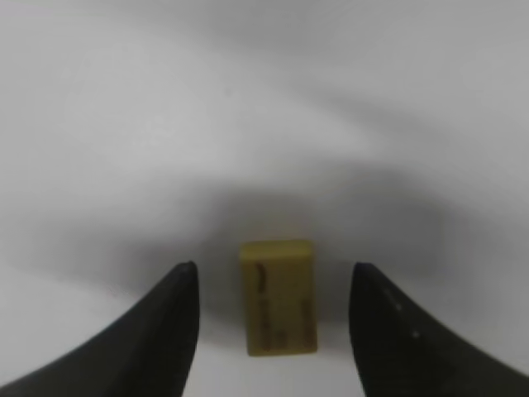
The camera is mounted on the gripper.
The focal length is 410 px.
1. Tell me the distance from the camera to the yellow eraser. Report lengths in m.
approx. 0.117 metres
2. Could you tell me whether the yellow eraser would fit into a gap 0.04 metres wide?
yep
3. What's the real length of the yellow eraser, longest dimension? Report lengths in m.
approx. 0.033 metres
